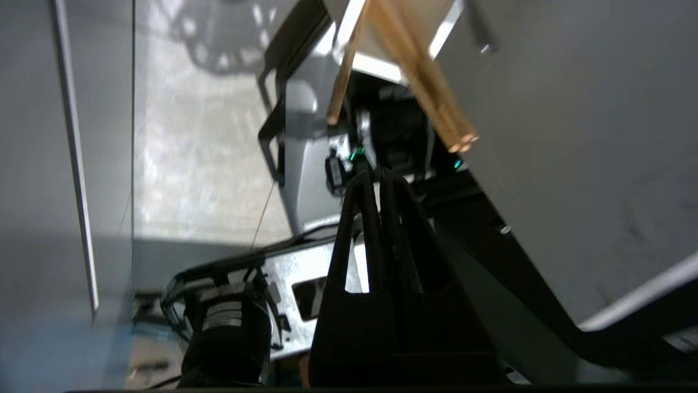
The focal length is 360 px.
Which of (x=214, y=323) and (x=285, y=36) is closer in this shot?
(x=214, y=323)

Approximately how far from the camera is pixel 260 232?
1262 millimetres

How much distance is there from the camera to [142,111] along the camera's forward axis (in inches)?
34.12

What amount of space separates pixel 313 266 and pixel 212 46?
61.6cm

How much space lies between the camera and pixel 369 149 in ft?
2.63

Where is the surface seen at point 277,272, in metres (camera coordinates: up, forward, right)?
(-0.087, 0.428, -0.085)

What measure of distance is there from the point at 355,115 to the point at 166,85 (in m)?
0.46

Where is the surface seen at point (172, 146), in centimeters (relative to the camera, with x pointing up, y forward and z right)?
(14.6, 95.6, -47.6)

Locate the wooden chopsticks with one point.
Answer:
(431,103)

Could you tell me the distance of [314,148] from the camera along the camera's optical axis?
0.74 metres

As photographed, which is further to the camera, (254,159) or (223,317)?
(254,159)

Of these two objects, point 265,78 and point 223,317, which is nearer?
point 223,317

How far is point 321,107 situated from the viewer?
26.29 inches

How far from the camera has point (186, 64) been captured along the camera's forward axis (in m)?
0.80

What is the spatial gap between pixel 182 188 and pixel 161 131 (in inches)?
8.21

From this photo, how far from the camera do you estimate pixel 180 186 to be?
1060mm

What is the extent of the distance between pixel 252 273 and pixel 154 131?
67.6cm

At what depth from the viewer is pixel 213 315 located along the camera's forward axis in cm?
39.8
